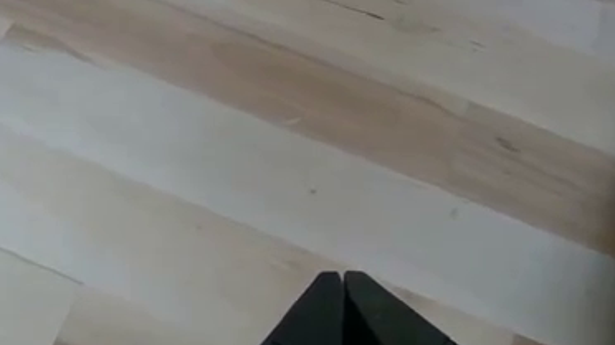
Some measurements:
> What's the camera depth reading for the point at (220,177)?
About 215 mm.
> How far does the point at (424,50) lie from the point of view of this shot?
245 mm from the camera.
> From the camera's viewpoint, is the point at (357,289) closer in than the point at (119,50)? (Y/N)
Y
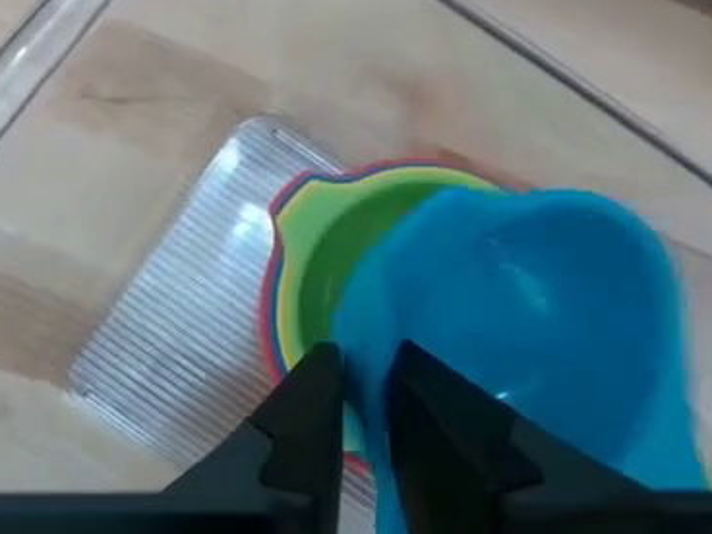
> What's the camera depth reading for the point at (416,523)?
About 86 mm.
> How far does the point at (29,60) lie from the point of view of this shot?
217 mm from the camera.
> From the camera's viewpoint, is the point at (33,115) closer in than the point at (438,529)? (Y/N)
N
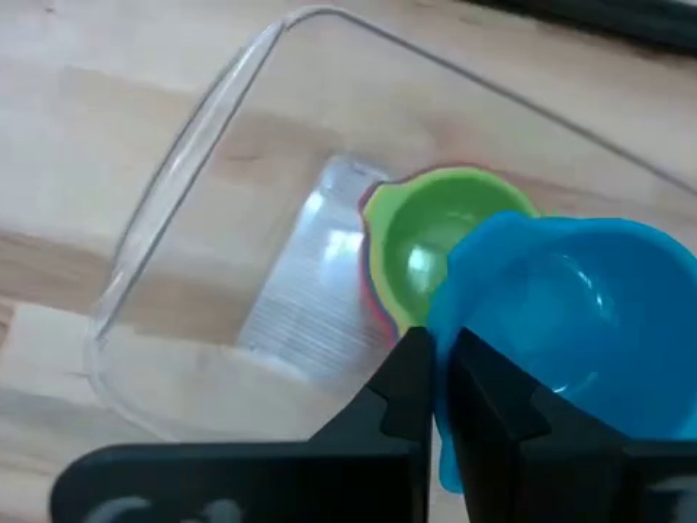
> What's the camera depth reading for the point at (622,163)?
About 261 mm.
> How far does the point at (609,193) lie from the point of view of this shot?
259 mm from the camera.
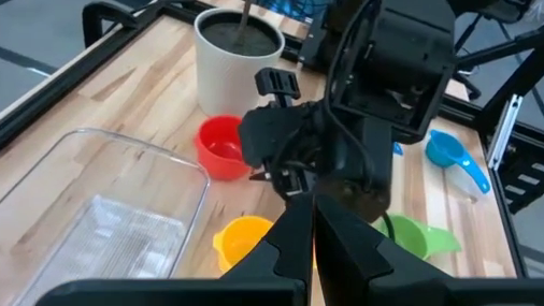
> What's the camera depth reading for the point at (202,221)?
About 441 mm.
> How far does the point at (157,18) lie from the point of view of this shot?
723 mm from the camera.
